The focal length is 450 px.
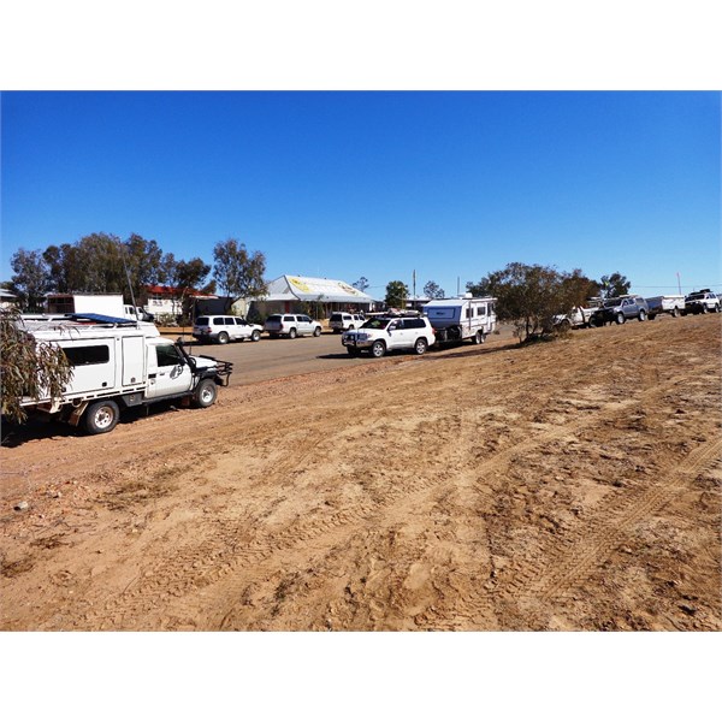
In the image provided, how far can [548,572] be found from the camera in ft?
11.5

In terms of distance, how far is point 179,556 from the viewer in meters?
3.98

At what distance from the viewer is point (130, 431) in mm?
8711

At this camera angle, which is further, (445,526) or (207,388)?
(207,388)

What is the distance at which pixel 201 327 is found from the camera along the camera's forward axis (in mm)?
28641

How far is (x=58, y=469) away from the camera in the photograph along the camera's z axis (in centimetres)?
650

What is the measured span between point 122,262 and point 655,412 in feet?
161

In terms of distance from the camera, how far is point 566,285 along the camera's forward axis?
19906 mm

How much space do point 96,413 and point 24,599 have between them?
18.3ft

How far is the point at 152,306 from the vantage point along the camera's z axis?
50.4m

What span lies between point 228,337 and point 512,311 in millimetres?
17951

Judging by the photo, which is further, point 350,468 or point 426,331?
point 426,331

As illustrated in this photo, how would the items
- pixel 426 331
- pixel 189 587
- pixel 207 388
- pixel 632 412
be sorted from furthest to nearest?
pixel 426 331 → pixel 207 388 → pixel 632 412 → pixel 189 587

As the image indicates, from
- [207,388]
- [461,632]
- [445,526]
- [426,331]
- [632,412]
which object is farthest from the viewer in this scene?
[426,331]

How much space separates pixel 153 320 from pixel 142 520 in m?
44.2

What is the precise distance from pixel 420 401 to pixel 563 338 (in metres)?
14.0

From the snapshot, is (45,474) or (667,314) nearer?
(45,474)

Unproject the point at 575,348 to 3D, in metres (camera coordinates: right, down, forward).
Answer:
(7.96, -0.47, 16.70)

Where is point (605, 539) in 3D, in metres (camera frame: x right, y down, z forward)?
(2.12, 1.55, 3.91)

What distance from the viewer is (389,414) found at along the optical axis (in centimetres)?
877

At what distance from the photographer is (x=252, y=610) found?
3.23 meters

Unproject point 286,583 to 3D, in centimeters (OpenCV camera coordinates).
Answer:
(-58, 174, 354)

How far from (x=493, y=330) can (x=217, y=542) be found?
2419 centimetres
